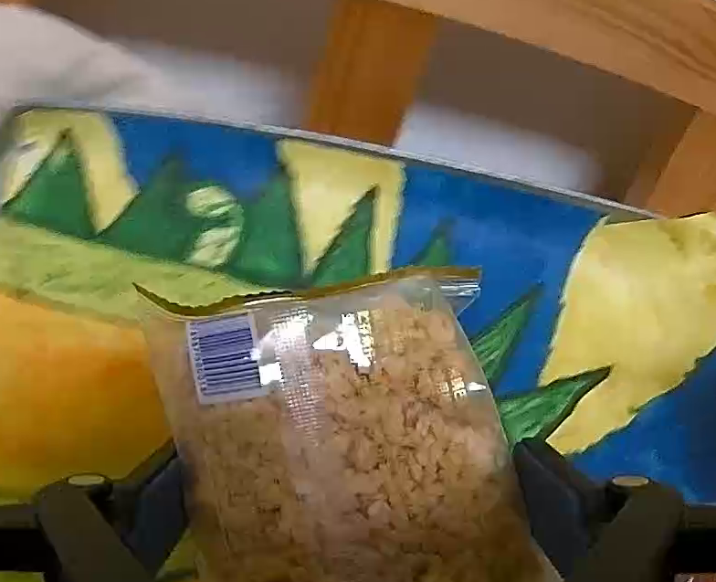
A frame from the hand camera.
Looking through the camera, the spot at pixel (607, 371) is about two hundred eighty-eight millimetres away.
Looking through the camera, the spot at pixel (224, 406) is about one hundred thirty-three millimetres away.
Looking through the camera, the spot at pixel (593, 292) is about three hundred six millimetres away.
Looking through the camera, the spot at pixel (152, 54) is about two hundred ninety-four millimetres away.
Looking through the camera, the spot at pixel (658, 407) is about two hundred eighty-two millimetres away.
